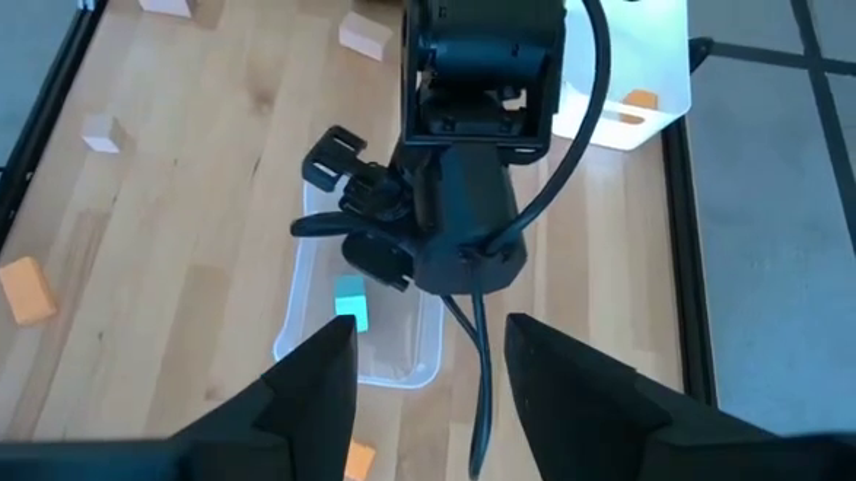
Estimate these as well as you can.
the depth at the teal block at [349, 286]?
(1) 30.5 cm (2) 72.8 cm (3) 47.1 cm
(3) 47.1 cm
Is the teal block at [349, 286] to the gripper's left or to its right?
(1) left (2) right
(1) left
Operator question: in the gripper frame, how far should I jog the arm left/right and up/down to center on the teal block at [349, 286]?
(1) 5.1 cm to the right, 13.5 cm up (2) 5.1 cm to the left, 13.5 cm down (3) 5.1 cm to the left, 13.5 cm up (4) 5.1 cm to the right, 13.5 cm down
(2) 5.1 cm to the left, 13.5 cm down
